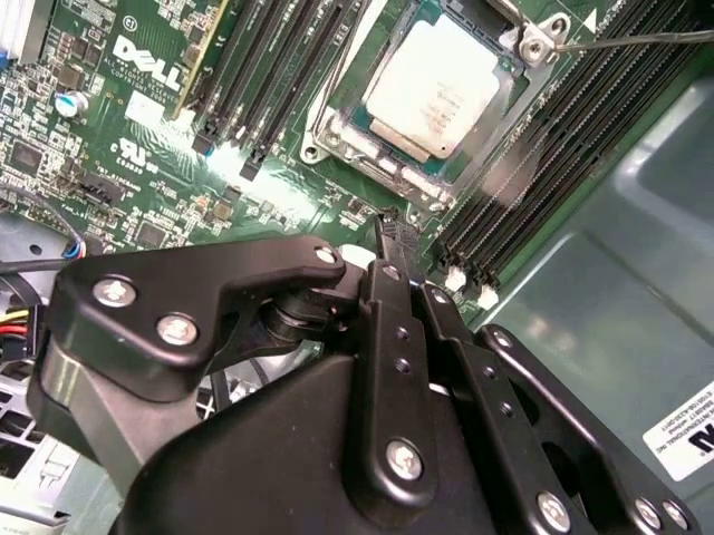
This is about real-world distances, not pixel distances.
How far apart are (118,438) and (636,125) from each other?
8.58 inches

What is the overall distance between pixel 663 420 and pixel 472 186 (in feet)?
0.38

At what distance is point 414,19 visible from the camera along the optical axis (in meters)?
0.16

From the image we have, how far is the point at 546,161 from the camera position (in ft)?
0.64

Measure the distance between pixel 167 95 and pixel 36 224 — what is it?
0.10 meters

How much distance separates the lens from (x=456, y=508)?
6.9 cm

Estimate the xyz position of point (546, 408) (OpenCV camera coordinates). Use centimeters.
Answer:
(4.6, 3.5, 10.7)

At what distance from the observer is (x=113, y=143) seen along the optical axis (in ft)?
0.61

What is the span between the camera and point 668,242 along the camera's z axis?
0.16 m

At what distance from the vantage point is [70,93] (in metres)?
0.17

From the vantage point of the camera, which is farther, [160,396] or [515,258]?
[515,258]

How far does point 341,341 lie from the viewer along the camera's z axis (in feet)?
0.38

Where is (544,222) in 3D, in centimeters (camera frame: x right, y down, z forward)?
(9.0, -2.0, 20.9)

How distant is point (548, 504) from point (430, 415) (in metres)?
0.02

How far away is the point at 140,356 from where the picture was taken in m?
0.07

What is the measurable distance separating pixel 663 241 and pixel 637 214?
0.02 metres

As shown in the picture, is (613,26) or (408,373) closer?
(408,373)

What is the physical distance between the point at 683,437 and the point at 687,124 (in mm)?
130

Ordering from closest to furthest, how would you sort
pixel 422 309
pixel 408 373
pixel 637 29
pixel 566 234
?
pixel 408 373 → pixel 422 309 → pixel 637 29 → pixel 566 234

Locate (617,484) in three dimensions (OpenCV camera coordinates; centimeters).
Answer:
(5.2, 4.4, 8.6)

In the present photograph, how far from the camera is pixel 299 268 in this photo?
0.350 feet

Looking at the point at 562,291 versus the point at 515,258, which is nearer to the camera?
the point at 562,291

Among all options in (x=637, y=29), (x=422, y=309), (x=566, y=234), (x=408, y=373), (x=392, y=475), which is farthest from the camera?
(x=566, y=234)
